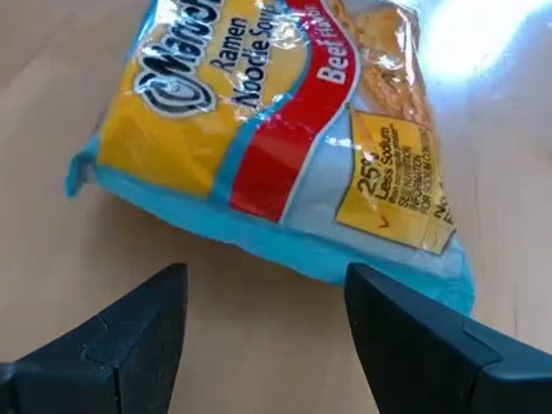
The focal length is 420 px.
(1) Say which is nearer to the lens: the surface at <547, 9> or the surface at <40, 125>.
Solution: the surface at <40, 125>
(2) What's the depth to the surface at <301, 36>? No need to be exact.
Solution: 15 cm
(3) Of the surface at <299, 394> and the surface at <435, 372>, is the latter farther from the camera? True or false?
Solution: false
